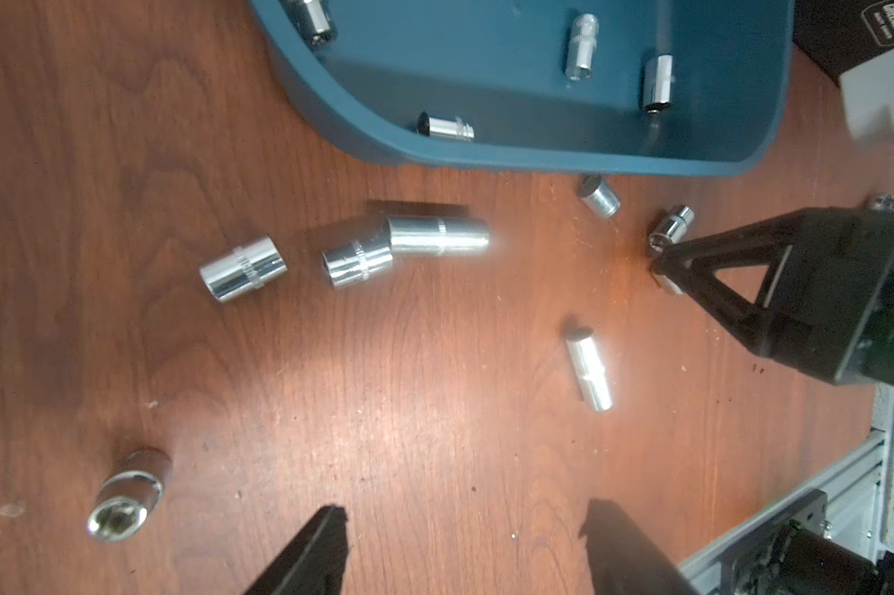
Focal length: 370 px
Which direction, left or right, in the image should the stubby chrome socket at pixel column 583, row 29 be carried to place it onto the slim chrome socket at pixel column 254, row 264? left
If the slim chrome socket at pixel column 254, row 264 and the stubby chrome socket at pixel column 583, row 29 were packed into a tray keeping their left-to-right order from the photo, which end would the slim chrome socket at pixel column 254, row 264 go in, right or left? left
Reading the image line by line, starting at the top like a page of text, which of the squat chrome socket at pixel column 131, row 491 or the slim chrome socket at pixel column 254, row 264 comes earlier? the slim chrome socket
Dragging both straight at the camera, does the stubby chrome socket at pixel column 583, row 29 reach it after the squat chrome socket at pixel column 131, row 491? yes
